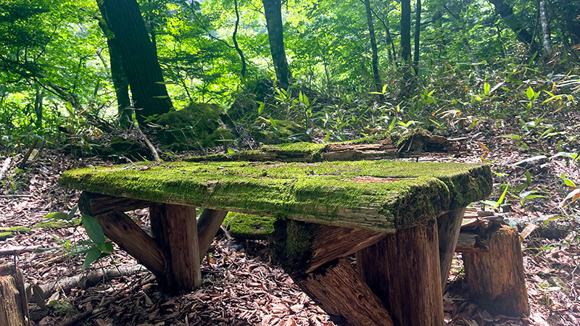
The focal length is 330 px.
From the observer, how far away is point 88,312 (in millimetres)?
2381

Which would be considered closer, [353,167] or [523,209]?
[353,167]

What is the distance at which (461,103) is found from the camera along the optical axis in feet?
15.6

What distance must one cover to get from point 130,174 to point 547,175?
4.19 m

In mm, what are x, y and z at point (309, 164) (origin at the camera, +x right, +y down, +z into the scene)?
(125, 11, 2037)

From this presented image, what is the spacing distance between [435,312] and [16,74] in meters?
9.22

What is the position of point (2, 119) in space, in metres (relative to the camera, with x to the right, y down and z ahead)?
(-4.38, -0.67, 4.96)

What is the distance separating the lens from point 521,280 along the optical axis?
7.50 ft

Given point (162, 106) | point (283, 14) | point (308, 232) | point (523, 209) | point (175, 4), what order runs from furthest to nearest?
point (283, 14) → point (175, 4) → point (162, 106) → point (523, 209) → point (308, 232)

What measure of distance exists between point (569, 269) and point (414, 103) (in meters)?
3.49

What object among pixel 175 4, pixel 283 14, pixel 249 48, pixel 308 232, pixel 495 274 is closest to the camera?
pixel 308 232

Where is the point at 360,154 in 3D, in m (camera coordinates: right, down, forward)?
(0.59, -0.07, 2.71)

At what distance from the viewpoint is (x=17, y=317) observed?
1.33 m

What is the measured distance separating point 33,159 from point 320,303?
439 cm

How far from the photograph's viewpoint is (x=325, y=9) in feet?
34.3

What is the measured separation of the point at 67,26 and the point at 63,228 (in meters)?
7.47

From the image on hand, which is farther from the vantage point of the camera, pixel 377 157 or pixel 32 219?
pixel 32 219

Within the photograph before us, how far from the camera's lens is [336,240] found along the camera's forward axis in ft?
3.95

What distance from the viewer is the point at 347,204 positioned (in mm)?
1012

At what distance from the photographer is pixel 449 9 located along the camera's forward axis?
9.58 metres

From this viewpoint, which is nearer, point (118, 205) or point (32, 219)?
point (118, 205)

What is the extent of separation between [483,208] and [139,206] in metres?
2.73

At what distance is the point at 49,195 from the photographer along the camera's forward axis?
3.80 metres
